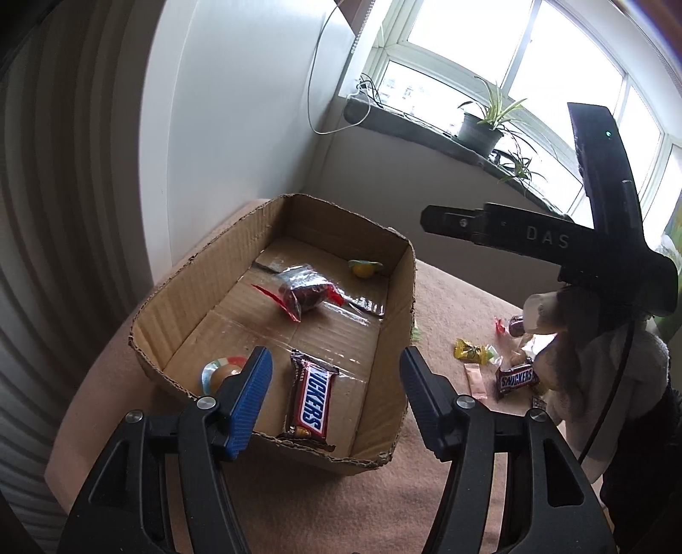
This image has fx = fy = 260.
Depth to the point at (467, 261), please. Answer in a sentence.
From where the picture was taken, the point at (467, 261) is about 82.8 cm away.

Looking at this photo, is the point at (235, 82) or the point at (128, 233) farther from where the picture was taken? Answer in a sentence.
From the camera's viewpoint, the farther of the point at (235, 82) and the point at (128, 233) is the point at (235, 82).

How far is it from the point at (467, 261) over to the point at (165, 249)? Answer in a sentence.
The point at (165, 249) lies at a distance from the point at (467, 261) of about 87.4 cm.

Depth-wise, the point at (147, 380) or the point at (234, 251): which comes first? Answer in a sentence.
The point at (147, 380) and the point at (234, 251) differ in depth, and the closer of them is the point at (147, 380).

Okay, the point at (360, 494) versus the point at (165, 249): which one's closer to the camera? Answer in a sentence.
Of the point at (360, 494) and the point at (165, 249), the shallower in depth is the point at (360, 494).

How far is the point at (360, 494) from the point at (235, 82)? Answer in a sentence.
The segment joining the point at (360, 494) and the point at (235, 82) has a length of 38.7 cm.

